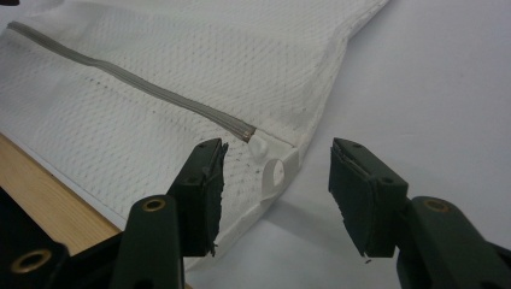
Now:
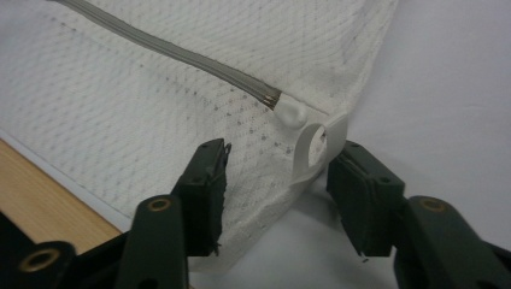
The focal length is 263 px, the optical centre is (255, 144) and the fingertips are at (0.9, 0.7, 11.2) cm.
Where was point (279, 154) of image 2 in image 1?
[252, 176]
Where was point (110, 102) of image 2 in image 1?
[130, 140]
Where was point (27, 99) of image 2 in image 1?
[69, 140]
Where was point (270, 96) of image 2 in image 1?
[248, 132]
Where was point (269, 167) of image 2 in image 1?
[245, 186]
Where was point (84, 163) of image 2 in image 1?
[108, 187]
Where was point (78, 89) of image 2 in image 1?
[107, 131]
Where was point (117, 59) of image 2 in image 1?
[136, 107]
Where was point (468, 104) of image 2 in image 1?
[405, 132]
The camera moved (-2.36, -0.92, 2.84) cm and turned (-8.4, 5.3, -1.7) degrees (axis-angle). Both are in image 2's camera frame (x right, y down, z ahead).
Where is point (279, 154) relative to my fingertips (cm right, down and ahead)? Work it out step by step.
Same point in image 1: (252, 176)
Lens distortion: small
Corrected for the turn = (252, 176) rotated by (8.4, -5.3, 1.7) degrees = (227, 137)
Parallax in x = 227 - 279 = -52 px
Pixels from centre = 227 - 255 = -28 px
Depth = (focal length * move right - pixels from centre * move ahead) / parallax = (263 * (-2.36) - (-28) * 2.84) / (-52) = (-620.68 - (-79.52)) / (-52) = -541.16 / (-52) = 10.4 cm
Right of the camera = (x - centre x) * depth / focal length = (279 - 255) * 10.4 / 263 = 0.9 cm
Down from the camera = (y - centre y) * depth / focal length = (154 - 144) * 10.4 / 263 = 0.4 cm
Offset = (right, down, depth) - fingertips = (0.9, 0.4, 10.4) - (0.9, 0.7, 11.2) = (0.0, -0.3, -0.8) cm
Would the fingertips close on that exact spot? yes
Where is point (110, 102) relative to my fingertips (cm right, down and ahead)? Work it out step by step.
Same point in image 1: (130, 140)
Lens distortion: small, but there's too little parallax to triangulate reliably
Depth by eye ≈ 14.8 cm
Right of the camera = (x - centre x) * depth / focal length = (110 - 255) * 14.8 / 263 = -8.2 cm
Down from the camera = (y - centre y) * depth / focal length = (102 - 144) * 14.8 / 263 = -2.4 cm
Offset = (right, down, depth) - fingertips = (-8.2, -2.4, 14.8) - (0.9, 0.7, 11.2) = (-9.1, -3.1, 3.6) cm
Would the fingertips close on that exact spot? no
